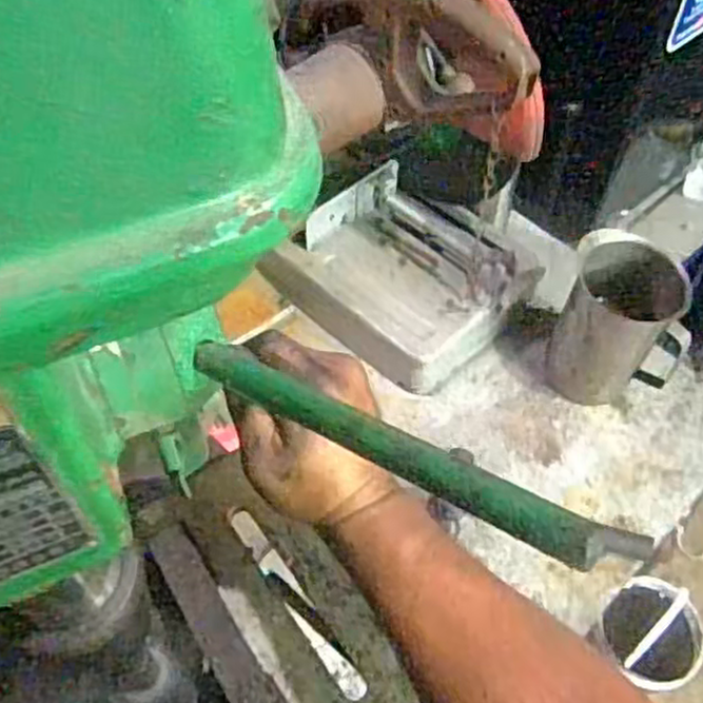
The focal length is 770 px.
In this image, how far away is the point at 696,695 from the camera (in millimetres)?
1503

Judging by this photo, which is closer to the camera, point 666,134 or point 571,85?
point 571,85

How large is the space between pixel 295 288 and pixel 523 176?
0.38m

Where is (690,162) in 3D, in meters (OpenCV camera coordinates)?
(0.568, -0.317, 1.252)

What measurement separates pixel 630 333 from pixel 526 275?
189 mm

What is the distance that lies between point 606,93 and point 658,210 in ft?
0.94

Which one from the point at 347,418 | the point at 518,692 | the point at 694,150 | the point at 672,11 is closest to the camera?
the point at 347,418

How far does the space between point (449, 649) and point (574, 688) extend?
0.06 meters

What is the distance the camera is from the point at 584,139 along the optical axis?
1.04 metres

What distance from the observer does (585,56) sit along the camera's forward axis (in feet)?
3.29

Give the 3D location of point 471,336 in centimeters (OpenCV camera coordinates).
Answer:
(16.3, -2.2, 102.9)

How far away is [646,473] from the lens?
0.97 metres

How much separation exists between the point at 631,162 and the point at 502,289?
0.47 metres

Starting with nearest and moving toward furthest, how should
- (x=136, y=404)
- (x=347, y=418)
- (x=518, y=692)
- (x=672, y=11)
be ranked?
(x=347, y=418), (x=136, y=404), (x=518, y=692), (x=672, y=11)

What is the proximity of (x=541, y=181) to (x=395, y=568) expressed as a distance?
0.82m

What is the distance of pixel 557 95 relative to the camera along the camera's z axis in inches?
41.55

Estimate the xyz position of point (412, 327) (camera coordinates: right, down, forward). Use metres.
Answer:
(0.083, -0.034, 1.021)

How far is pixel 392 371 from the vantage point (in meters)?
1.03

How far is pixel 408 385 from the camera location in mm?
1019

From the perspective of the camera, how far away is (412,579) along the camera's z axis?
414 mm

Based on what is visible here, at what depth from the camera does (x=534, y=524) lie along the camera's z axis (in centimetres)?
20.0

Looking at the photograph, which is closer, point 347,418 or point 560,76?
point 347,418

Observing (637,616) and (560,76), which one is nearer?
(560,76)
